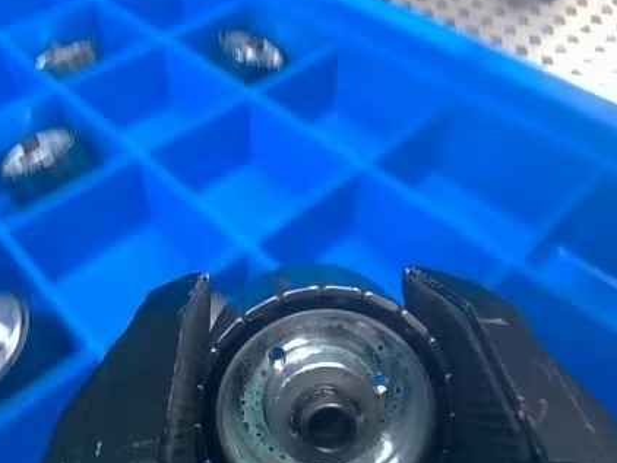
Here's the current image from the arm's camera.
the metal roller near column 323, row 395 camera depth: 8 centimetres.
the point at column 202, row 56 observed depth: 26 centimetres.
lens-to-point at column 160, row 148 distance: 20 centimetres.
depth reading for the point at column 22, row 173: 20 centimetres.
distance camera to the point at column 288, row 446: 8 centimetres.
